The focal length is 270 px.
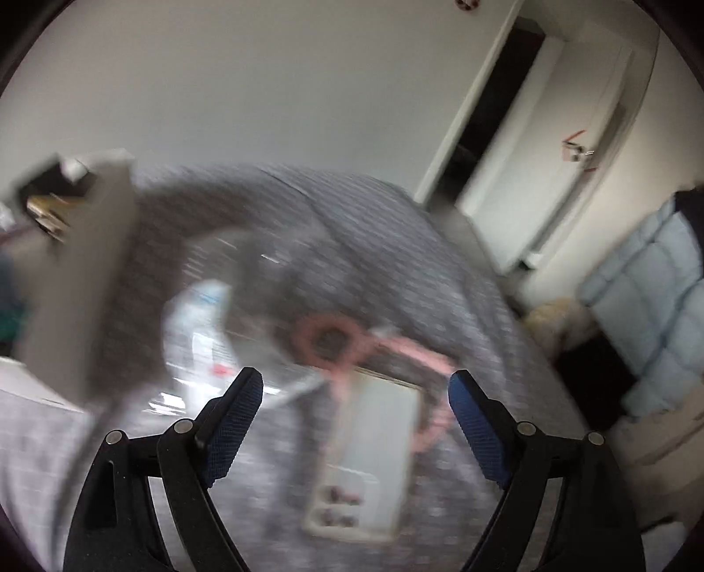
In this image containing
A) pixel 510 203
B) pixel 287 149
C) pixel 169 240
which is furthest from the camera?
pixel 510 203

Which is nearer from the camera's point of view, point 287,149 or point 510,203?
point 287,149

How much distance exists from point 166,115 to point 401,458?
1249 mm

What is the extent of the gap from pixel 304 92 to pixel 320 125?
18.9cm

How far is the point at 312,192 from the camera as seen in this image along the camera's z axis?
1.718 ft

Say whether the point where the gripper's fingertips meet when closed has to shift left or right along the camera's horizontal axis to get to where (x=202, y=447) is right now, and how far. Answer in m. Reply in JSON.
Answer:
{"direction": "left", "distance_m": 0.044}

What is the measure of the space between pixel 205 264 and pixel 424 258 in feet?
1.219

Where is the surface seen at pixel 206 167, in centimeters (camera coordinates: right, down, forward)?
(-31.6, -27.7, 48.1)

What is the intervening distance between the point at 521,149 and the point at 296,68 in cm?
176.1

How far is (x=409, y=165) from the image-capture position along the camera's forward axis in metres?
1.464

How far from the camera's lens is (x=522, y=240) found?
171.8 cm

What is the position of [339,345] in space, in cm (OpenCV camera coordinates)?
(-1.6, 5.6, 31.5)

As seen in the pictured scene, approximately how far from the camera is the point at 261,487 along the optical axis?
0.188 meters

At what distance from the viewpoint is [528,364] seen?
0.405 meters

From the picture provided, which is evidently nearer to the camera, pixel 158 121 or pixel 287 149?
pixel 158 121

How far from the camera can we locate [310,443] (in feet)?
0.756

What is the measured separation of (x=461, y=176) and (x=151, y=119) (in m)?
2.549

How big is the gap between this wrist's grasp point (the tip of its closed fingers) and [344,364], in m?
0.176

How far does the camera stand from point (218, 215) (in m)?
0.394

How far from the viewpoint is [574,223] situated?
1.358 metres

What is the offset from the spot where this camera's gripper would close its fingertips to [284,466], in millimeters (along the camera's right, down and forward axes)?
(-64, 116, 79)

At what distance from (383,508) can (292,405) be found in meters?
0.138

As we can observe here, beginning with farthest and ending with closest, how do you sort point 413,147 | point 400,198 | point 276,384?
point 413,147
point 400,198
point 276,384

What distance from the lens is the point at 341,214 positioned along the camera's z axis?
503mm

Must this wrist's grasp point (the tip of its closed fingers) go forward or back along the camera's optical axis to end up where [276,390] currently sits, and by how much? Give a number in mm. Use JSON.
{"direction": "forward", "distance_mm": 123}

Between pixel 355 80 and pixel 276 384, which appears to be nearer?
pixel 276 384

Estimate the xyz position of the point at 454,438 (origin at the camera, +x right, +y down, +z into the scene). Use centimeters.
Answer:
(11.9, 16.6, 27.6)
